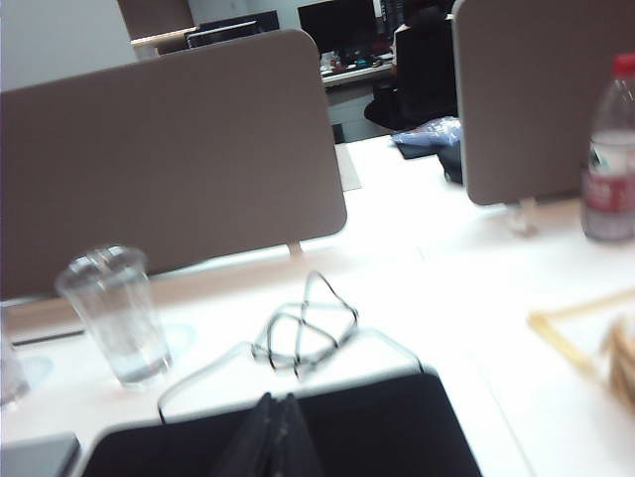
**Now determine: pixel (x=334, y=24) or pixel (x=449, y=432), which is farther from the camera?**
Pixel (x=334, y=24)

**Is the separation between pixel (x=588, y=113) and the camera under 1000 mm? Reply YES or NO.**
YES

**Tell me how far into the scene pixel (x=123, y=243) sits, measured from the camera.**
748 mm

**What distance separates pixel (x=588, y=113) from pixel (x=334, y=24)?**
3463 mm

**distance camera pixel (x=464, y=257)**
655 mm

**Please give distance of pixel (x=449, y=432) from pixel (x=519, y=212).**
447 mm

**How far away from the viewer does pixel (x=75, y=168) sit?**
687 mm

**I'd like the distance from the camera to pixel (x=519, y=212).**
730 mm

